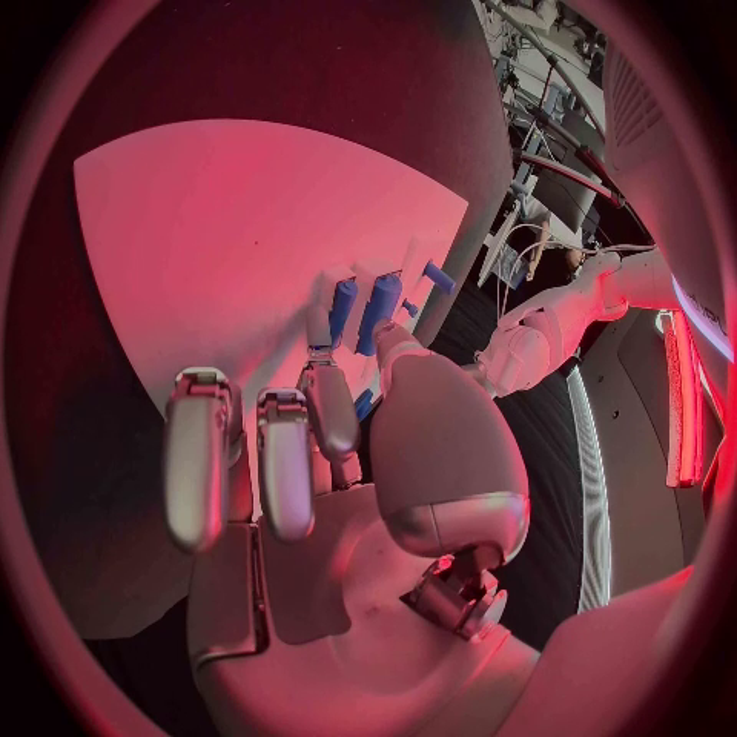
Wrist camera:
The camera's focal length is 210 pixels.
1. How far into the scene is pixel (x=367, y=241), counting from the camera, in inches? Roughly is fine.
6 in
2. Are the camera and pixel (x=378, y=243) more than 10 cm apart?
yes
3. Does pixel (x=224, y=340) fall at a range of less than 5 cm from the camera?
no
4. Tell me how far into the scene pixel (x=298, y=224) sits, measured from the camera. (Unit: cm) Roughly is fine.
9 cm
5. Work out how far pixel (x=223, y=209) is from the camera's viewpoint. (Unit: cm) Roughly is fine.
6 cm
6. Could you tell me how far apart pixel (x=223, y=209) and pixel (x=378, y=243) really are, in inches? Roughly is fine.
5 in
